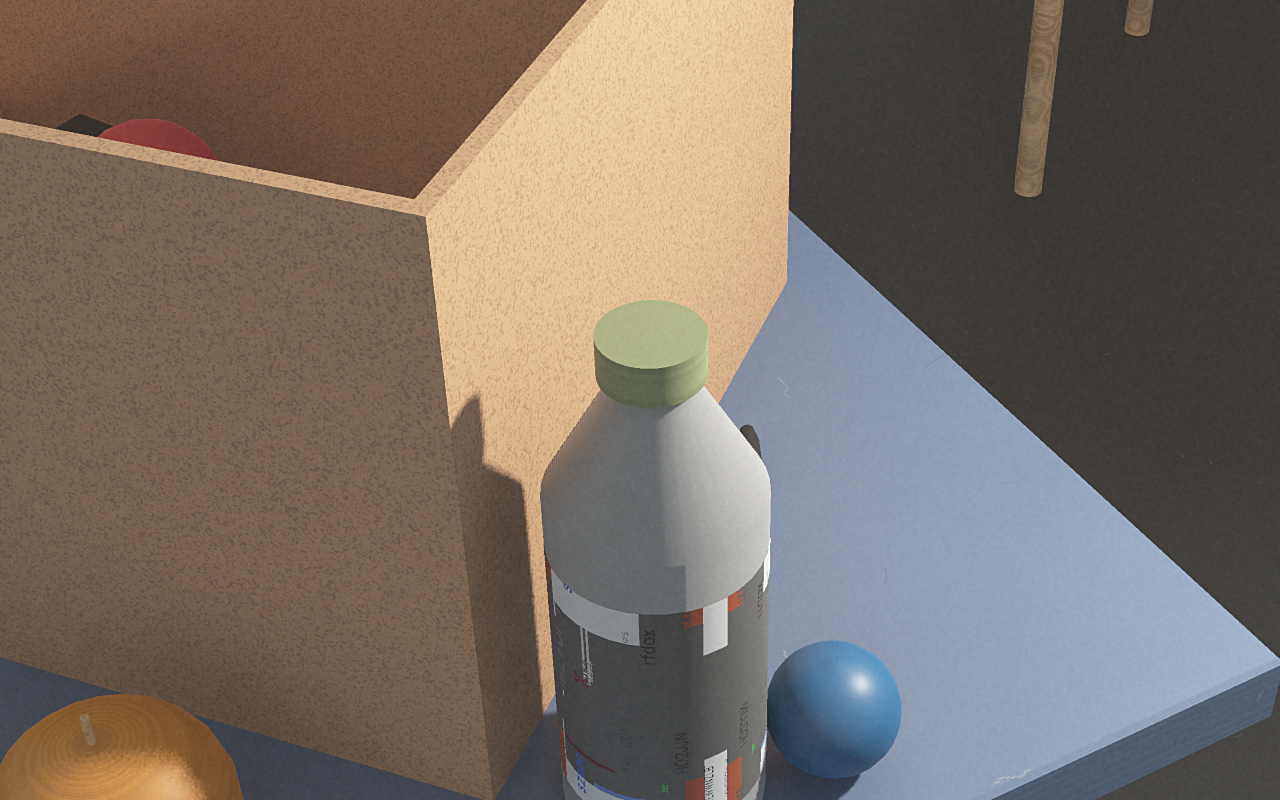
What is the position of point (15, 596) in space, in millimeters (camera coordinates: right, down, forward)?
(-206, 65, 640)

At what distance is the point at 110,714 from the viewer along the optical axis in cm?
55.5

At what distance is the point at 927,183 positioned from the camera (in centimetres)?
201.0

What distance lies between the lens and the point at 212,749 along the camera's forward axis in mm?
562

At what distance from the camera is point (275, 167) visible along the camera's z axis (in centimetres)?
88.8

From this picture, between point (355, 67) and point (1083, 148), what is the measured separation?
1.36 metres

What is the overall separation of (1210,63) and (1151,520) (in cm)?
79.1

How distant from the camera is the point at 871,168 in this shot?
2036 mm

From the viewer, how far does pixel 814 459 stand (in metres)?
0.74

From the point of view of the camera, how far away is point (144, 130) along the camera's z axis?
0.81m

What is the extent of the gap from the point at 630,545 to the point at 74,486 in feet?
0.61

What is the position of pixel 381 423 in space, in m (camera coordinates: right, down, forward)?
(-0.070, 0.006, 0.524)

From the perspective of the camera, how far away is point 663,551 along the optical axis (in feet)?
1.69

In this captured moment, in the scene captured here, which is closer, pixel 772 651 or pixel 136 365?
pixel 136 365

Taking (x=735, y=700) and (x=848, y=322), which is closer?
(x=735, y=700)

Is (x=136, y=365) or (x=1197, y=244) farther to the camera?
(x=1197, y=244)

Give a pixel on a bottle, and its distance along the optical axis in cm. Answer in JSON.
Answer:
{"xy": [658, 575], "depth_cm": 51.6}

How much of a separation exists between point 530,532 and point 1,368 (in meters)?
0.16
